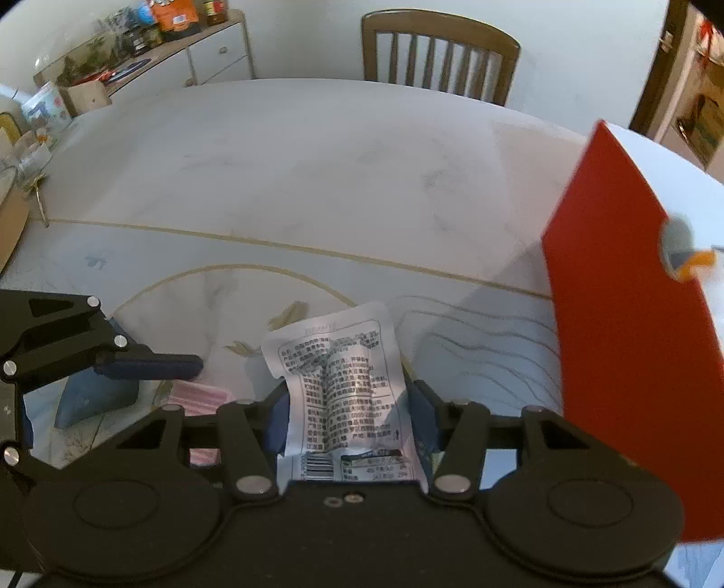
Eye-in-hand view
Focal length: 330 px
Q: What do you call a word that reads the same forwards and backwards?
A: It is called a palindrome.
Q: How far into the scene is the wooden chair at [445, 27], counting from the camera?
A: The wooden chair at [445, 27] sits about 26.1 inches away.
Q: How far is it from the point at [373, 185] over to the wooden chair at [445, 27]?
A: ~32.7 inches
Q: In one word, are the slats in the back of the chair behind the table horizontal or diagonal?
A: Vertical
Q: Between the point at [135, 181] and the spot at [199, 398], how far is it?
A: approx 10.4 inches
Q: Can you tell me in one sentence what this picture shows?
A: A black gripper is positioned around a printed packet on a pale marble-patterned table, with a red box on the right and a wooden chair behind the table.
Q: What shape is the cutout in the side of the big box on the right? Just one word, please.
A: Round
